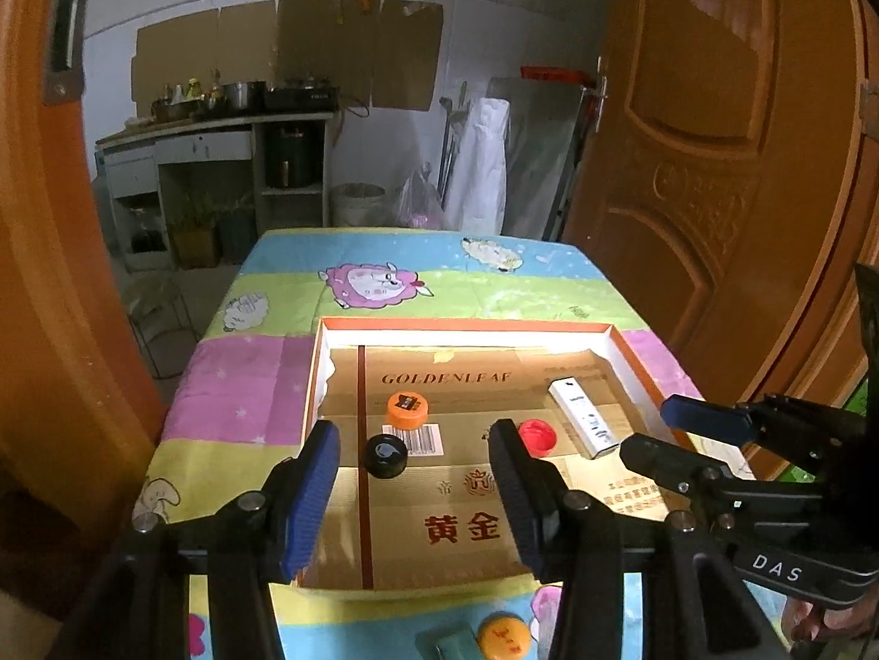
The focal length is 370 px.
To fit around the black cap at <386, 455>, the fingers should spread 0.029 m.
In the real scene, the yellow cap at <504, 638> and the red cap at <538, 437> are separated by 0.149 m, point to point.
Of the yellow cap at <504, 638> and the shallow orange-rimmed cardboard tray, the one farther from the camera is the shallow orange-rimmed cardboard tray.
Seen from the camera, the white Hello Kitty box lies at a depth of 0.275 m.
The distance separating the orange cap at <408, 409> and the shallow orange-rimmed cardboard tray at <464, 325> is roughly 0.111 m.
